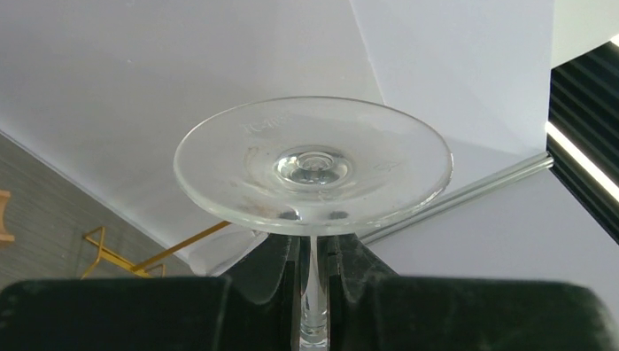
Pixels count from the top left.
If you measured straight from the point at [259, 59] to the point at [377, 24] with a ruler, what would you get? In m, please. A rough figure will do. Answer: Somewhere around 0.21m.
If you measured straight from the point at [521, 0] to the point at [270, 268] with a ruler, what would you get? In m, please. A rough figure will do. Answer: Somewhere around 0.78m.
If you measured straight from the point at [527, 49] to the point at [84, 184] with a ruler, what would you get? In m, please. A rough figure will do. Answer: Somewhere around 0.90m.
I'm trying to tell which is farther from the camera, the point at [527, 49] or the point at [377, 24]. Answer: Looks like the point at [527, 49].
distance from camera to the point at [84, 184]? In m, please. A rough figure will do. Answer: The depth is 0.72m.
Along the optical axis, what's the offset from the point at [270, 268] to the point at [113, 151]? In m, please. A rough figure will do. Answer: About 0.61m further away.
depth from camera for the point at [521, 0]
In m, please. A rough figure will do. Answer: I'd say 0.67m.
